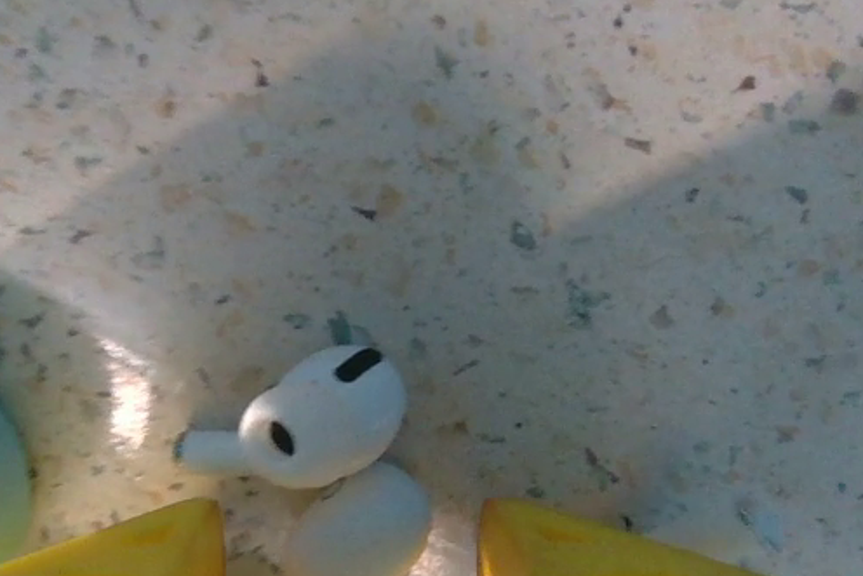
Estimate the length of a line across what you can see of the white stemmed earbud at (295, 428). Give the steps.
Actual size ~ 1.4 cm
Opposite edges: (271, 389), (330, 483)
Apparent size = sqrt((330 - 271)**2 + (483 - 389)**2) = 111 px
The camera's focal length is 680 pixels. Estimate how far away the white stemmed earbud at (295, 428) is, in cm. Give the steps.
Distance from the camera = focal length * actual size / apparent size = 680 * 1.4 / 111 = 8.6 cm
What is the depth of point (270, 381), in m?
0.094
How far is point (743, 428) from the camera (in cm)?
9.0
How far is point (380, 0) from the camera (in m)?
0.082
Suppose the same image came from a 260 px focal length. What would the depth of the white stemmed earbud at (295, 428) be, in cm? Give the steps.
Distance from the camera = focal length * actual size / apparent size = 260 * 1.4 / 111 = 3.3 cm
